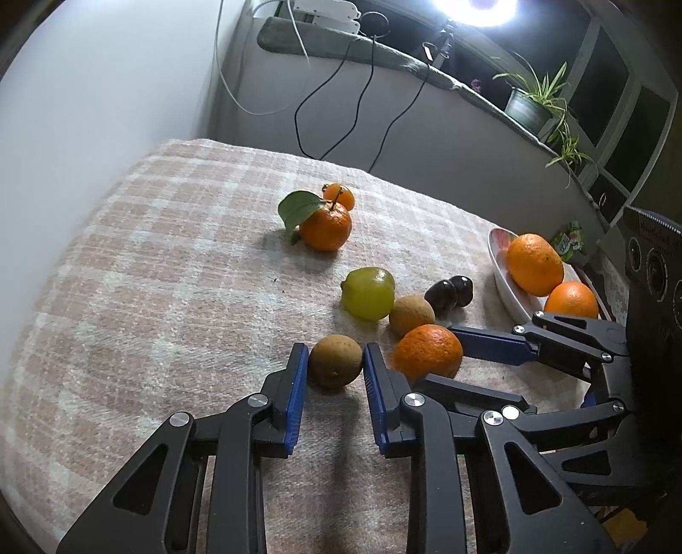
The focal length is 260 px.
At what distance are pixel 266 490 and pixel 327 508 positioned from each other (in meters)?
0.028

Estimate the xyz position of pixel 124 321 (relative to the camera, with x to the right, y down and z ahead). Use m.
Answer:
(-0.112, 0.020, 0.104)

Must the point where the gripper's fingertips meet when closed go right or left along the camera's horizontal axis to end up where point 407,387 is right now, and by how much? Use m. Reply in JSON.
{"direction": "right", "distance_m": 0.027}

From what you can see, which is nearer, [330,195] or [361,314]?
[361,314]

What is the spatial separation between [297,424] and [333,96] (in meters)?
0.544

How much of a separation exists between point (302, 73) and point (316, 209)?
16.81 inches

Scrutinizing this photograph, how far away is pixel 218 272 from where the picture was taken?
0.482ft

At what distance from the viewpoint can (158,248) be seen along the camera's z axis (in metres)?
0.141

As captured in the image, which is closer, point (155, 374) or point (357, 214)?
point (155, 374)

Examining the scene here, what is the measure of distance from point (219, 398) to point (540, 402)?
23.6 centimetres

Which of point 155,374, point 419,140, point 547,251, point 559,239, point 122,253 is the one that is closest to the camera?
point 155,374

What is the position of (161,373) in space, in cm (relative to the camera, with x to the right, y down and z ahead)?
(-8.2, 4.2, 9.8)

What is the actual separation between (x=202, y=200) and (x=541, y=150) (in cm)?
83.4

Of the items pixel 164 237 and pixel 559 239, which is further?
pixel 559 239

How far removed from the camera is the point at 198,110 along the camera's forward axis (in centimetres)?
33.4

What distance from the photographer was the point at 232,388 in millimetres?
107

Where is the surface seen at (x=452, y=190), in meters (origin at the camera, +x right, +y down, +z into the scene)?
(0.310, -0.251, 0.625)

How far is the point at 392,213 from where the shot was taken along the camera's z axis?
0.260 metres

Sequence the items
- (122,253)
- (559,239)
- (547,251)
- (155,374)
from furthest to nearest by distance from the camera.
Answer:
(559,239)
(547,251)
(122,253)
(155,374)

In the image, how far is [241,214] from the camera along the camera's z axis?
0.607ft

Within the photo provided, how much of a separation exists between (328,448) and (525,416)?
0.086 metres

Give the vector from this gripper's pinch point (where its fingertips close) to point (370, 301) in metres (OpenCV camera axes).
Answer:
(0.020, -0.024, 0.020)

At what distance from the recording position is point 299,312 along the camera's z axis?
14.7cm

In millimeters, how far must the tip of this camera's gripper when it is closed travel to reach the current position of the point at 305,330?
22

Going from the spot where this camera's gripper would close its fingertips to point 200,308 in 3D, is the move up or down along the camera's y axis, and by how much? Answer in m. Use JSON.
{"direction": "up", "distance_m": 0.022}

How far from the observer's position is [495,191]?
0.627 m

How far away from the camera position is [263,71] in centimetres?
38.0
